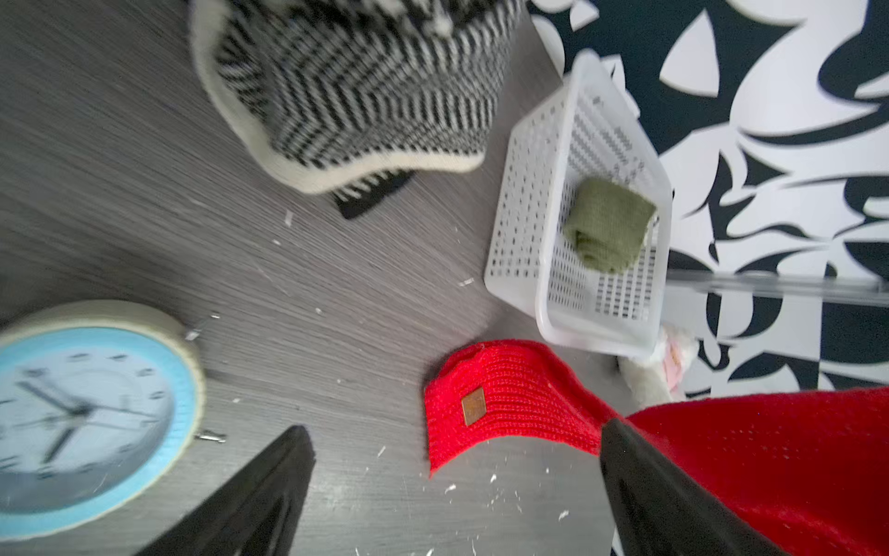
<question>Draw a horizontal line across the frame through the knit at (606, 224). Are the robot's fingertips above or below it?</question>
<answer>below</answer>
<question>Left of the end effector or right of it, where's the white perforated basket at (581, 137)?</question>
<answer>right</answer>
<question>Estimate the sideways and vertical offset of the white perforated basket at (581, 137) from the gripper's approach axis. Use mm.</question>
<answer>right by 163mm, up by 50mm</answer>
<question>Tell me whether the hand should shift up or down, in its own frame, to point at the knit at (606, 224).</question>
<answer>down</answer>
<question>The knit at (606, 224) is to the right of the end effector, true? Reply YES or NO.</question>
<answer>YES</answer>
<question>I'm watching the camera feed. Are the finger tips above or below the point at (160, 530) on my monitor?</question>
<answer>above</answer>
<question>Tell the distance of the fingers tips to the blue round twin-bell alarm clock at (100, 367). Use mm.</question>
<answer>160mm</answer>
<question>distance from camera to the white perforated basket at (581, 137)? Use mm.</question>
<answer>384mm</answer>
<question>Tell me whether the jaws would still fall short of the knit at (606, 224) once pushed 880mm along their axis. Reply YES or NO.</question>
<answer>NO</answer>
